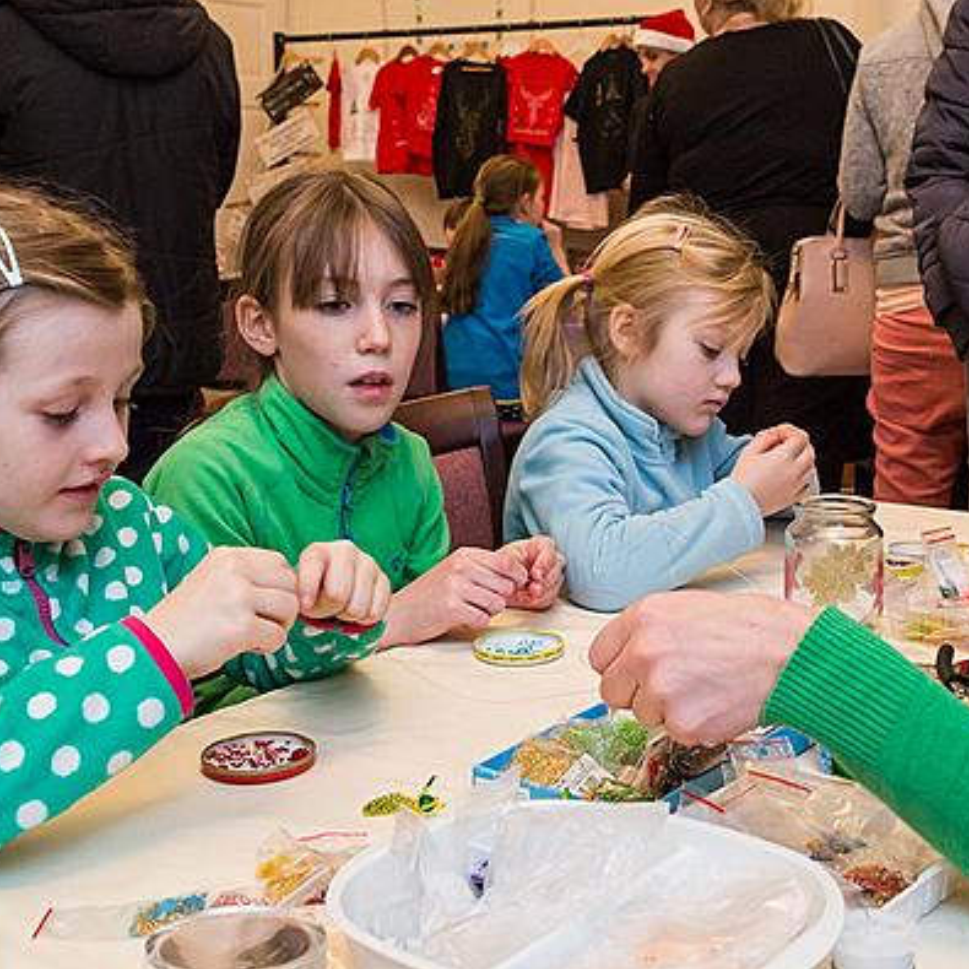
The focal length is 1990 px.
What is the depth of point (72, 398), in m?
1.352
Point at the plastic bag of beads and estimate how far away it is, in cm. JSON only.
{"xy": [827, 827], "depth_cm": 111.8}
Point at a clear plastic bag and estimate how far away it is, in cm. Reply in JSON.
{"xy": [599, 903], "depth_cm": 98.3}
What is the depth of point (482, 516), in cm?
211.9
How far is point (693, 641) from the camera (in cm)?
106.2
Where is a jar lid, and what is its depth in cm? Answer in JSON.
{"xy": [236, 960], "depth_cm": 95.1}
